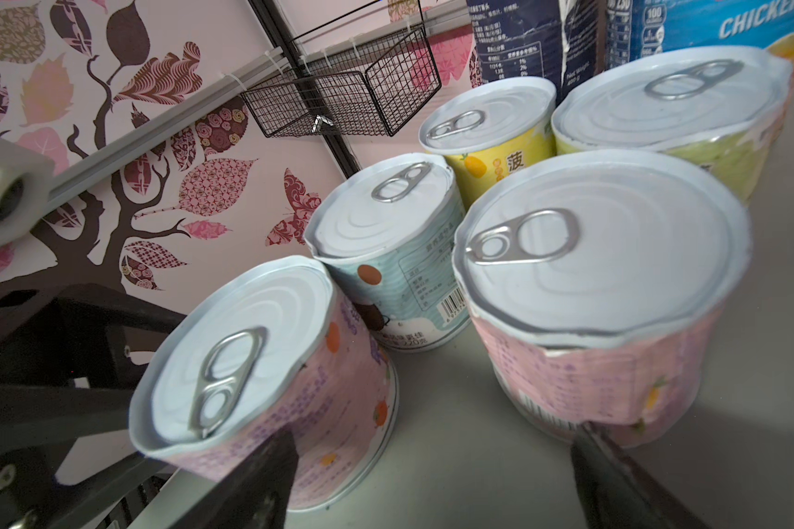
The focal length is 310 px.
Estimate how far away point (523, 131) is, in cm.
14.3
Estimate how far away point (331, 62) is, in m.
0.631
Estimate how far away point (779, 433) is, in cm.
9.2
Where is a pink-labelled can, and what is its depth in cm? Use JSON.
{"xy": [270, 360], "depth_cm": 9.8}
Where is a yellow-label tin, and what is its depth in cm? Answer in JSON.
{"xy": [490, 132], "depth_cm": 15.6}
